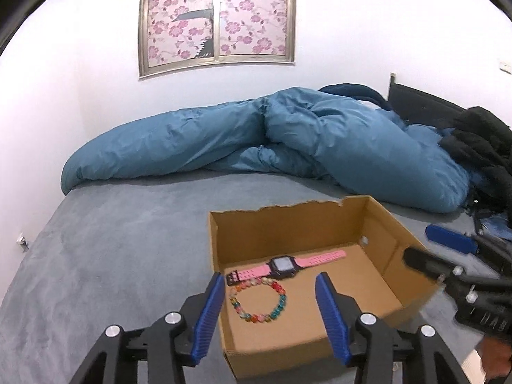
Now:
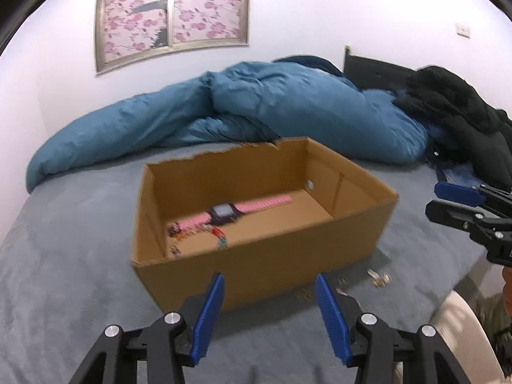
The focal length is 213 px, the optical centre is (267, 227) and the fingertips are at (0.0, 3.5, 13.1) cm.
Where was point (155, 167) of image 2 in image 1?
[219, 216]
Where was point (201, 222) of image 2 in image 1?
[261, 274]
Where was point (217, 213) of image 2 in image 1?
[277, 266]
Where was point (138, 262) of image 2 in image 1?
[227, 350]
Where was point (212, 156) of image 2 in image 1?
[278, 209]
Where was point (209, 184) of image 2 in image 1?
[271, 236]
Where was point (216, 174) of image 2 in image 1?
[279, 227]
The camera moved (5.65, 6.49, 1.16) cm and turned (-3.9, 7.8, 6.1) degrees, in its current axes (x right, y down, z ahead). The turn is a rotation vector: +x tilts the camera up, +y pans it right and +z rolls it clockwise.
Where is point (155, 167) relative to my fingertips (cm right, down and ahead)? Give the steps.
Same point in image 1: (219, 216)
Lens distortion: too large to triangulate
Depth by eye ≈ 28.8 cm
Right of the camera ≈ -17.3 cm
Down from the camera ≈ -9.3 cm
Offset = (right, down, depth) − fingertips = (-17.3, -9.3, 28.8) − (0.0, 3.5, 13.1) = (-17.3, -12.8, 15.7) cm
Would closing now pinch that exact spot? no
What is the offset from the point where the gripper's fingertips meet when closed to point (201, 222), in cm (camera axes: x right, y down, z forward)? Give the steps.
Same point in image 1: (261, 274)
Lens distortion: small
Corrected for the turn = (261, 274) rotated by (3.9, -7.8, -6.1) degrees = (236, 261)
Parallax in y = 261 − 222 = 39 px
Pixels from centre = 261 − 227 = 34 px
Depth = (focal length × move down − pixels from centre × move ahead) ÷ parallax = (213 × 6.49 − 34 × 1.16) ÷ 39 = (1382.37 − 39.44) ÷ 39 = 1342.93 ÷ 39 = 34.4 cm
Right of the camera ≈ -11.0 cm
Down from the camera ≈ -0.9 cm
Offset = (right, down, depth) − fingertips = (-11.0, -0.9, 34.4) − (0.0, 3.5, 13.1) = (-11.0, -4.4, 21.3) cm
Would closing now pinch that exact spot? no
